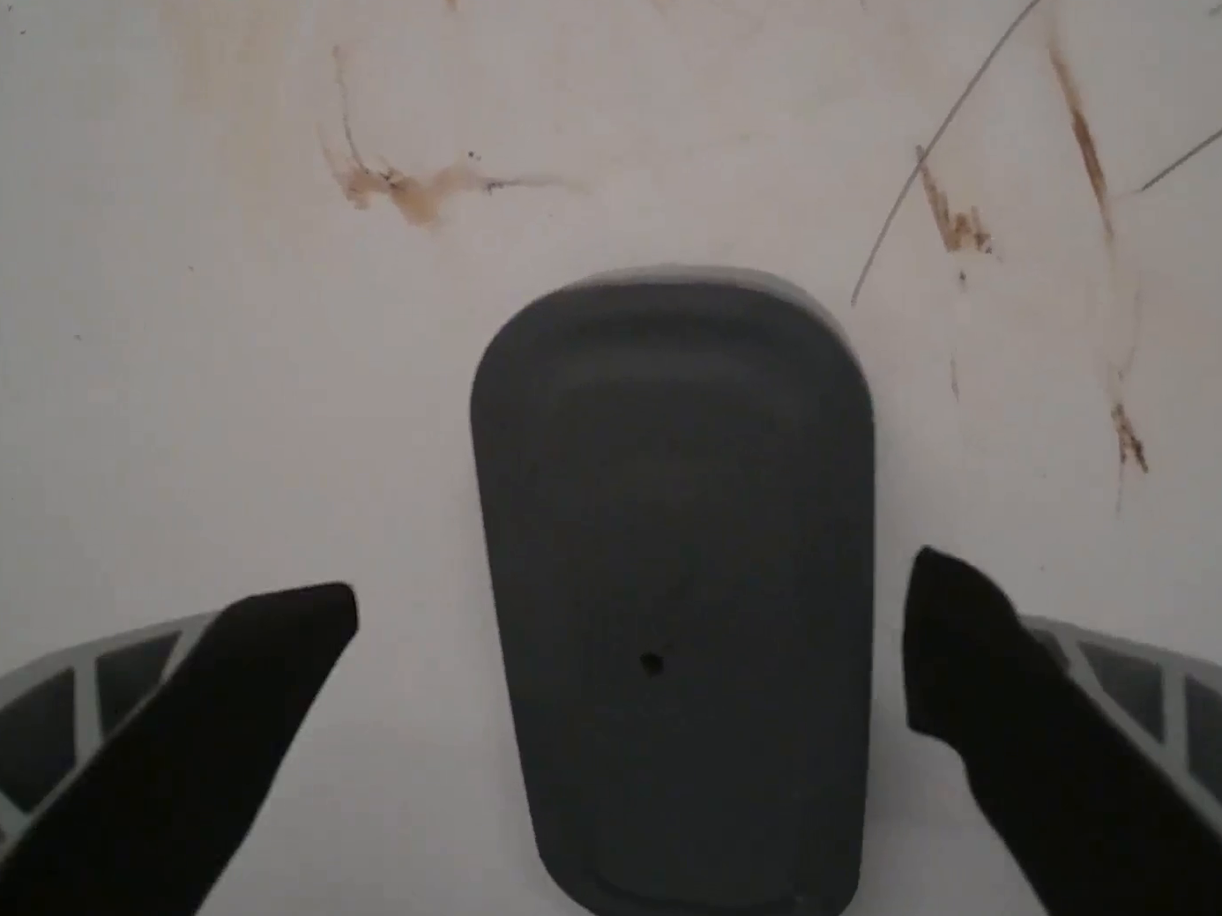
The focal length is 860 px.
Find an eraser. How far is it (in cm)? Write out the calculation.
Pixel: (676, 612)
Edge pixels: (495, 609), (873, 609)
Size in the image = 873 - 495 = 378 px
True size ≈ 5.9 cm
Depth = focal length * true size / size in the image = 860 * 5.9 / 378 = 13.4 cm
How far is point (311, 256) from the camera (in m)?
0.15
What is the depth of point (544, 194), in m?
0.14
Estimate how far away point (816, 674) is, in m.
0.13
